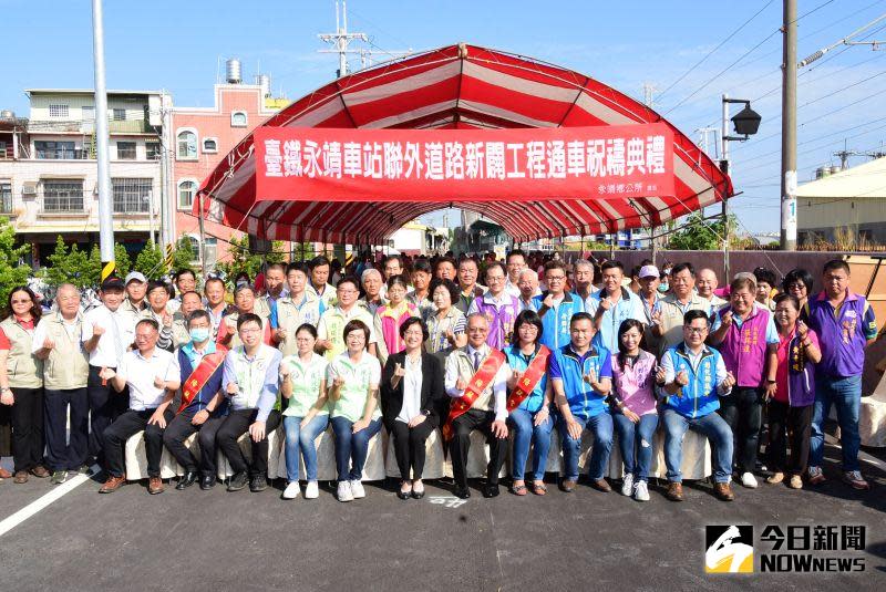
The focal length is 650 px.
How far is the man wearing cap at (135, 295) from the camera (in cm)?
594.5
